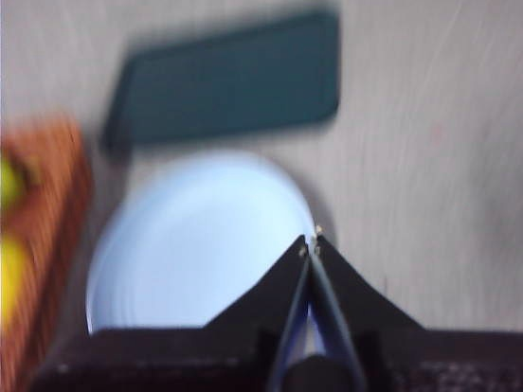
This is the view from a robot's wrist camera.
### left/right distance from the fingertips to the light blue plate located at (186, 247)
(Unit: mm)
left: 109 mm

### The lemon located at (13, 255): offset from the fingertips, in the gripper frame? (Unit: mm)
left: 283 mm, down: 156 mm and forward: 244 mm

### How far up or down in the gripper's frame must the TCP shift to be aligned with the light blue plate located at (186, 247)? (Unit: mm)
down: 132 mm

